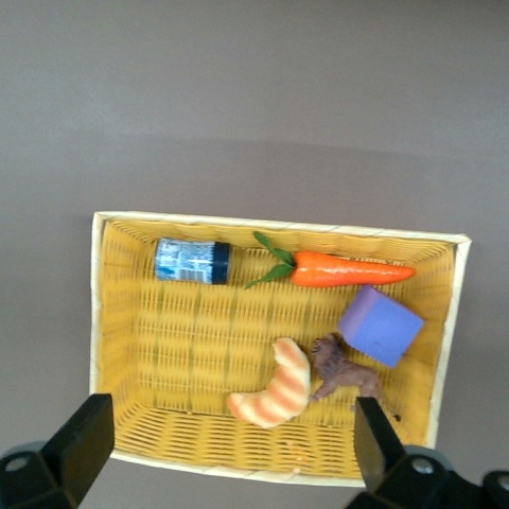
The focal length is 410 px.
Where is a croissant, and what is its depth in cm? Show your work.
Position in the image: (270, 407)
Edge pixels: (250, 421), (305, 356)
Size in the image = sqrt((305 - 250)^2 + (421 - 356)^2) = 85 px
Real size: about 10.3 cm
Depth = focal length * real size / size in the image = 410 * 10.3 / 85 = 49.7 cm
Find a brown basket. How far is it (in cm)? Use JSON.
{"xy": [181, 345], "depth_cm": 50.3}
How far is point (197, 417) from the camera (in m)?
0.508
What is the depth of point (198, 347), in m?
0.502
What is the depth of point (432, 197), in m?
0.474
